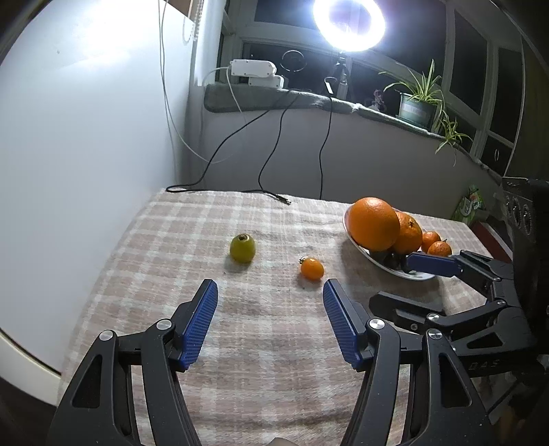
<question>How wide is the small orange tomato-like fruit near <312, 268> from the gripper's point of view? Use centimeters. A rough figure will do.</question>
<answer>Around 3 centimeters, I'd say.</answer>
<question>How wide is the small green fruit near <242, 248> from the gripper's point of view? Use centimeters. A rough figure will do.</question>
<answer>Around 3 centimeters, I'd say.</answer>
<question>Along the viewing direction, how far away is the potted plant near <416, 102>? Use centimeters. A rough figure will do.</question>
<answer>Looks like 53 centimeters.</answer>
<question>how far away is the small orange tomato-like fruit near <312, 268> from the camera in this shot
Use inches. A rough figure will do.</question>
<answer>It's about 9 inches away.</answer>
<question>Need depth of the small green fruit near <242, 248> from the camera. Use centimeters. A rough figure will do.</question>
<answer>Roughly 24 centimeters.</answer>
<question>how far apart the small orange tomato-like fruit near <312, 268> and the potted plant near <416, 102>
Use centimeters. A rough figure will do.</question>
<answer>Around 76 centimeters, point to point.</answer>
